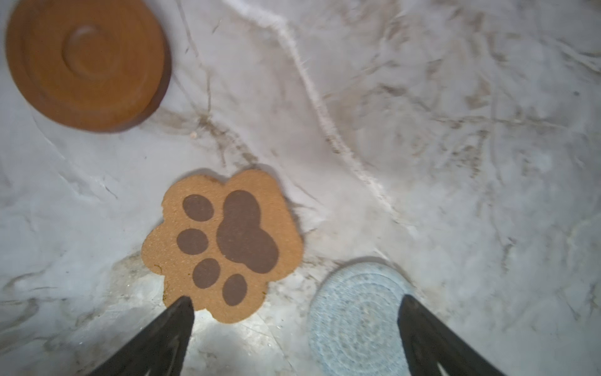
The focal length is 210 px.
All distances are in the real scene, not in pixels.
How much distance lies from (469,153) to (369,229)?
116 millimetres

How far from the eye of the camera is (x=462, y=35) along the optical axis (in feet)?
0.634

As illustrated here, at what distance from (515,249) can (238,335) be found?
26.9cm

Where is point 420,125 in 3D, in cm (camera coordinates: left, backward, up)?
(-11.3, -19.2, 5.1)

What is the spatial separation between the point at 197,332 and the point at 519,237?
308 mm

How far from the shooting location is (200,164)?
175mm

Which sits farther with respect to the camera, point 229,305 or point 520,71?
point 520,71

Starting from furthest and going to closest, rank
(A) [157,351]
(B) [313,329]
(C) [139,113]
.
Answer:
(B) [313,329], (C) [139,113], (A) [157,351]

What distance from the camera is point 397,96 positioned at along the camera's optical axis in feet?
0.620

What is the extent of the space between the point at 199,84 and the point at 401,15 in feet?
0.607

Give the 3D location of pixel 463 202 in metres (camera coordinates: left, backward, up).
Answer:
(-0.157, -0.197, -0.014)

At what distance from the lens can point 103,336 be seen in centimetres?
17.0

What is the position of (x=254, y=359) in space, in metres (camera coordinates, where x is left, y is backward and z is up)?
(0.035, -0.183, -0.140)

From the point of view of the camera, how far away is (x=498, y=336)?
0.204m

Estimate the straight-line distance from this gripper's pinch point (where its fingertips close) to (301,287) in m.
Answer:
0.096

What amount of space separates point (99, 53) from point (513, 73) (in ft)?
1.177

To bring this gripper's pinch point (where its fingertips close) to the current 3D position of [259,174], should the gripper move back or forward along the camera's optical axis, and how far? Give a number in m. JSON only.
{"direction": "forward", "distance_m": 0.078}

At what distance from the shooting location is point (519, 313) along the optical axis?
206 mm

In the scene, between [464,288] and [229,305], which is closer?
[229,305]

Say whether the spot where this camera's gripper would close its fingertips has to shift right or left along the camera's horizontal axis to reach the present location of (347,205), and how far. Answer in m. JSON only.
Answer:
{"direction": "right", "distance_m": 0.045}

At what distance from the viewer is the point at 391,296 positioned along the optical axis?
0.616ft

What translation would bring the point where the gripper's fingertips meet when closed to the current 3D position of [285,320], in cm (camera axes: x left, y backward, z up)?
(0.9, -9.0, -5.9)

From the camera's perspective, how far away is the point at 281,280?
0.602ft

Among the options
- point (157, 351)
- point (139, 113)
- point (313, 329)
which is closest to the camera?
point (157, 351)

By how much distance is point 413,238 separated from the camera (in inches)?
7.63

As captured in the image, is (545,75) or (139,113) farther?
(545,75)

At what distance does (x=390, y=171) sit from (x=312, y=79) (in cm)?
10.2
